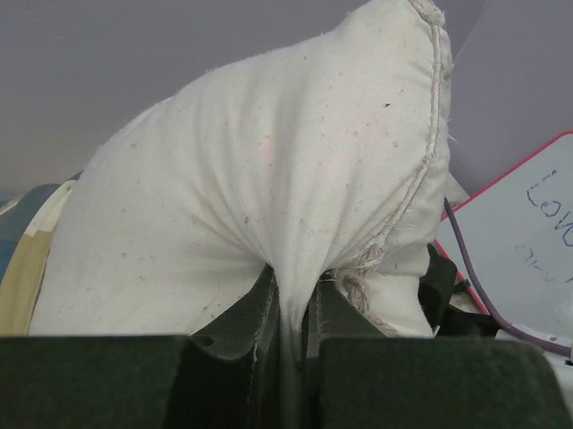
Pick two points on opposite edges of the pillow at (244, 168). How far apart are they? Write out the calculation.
Physical size ≈ 16.0 cm
Edges: (96, 155), (444, 187)
Size in the image = √((444 − 96)² + (187 − 155)²) = 349 px
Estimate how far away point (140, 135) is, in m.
0.17
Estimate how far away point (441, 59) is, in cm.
17.2
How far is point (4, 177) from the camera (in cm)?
56.1
